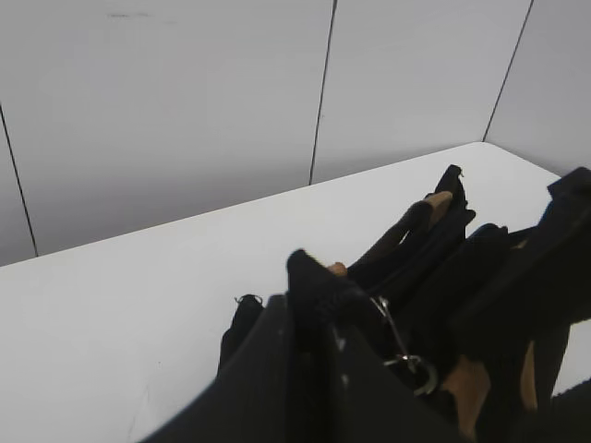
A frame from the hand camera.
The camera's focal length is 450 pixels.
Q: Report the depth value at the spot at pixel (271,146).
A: Around 65.7 cm.
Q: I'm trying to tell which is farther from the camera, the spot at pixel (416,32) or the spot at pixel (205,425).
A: The more distant is the spot at pixel (416,32).
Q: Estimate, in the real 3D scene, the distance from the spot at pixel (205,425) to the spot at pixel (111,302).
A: It comes to 41.7 cm.
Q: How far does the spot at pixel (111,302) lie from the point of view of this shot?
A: The camera is 44.1 cm from the spot at pixel (111,302).
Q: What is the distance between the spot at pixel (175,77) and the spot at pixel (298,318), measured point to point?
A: My estimate is 48.4 cm.
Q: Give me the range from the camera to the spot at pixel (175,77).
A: Around 53.0 cm.
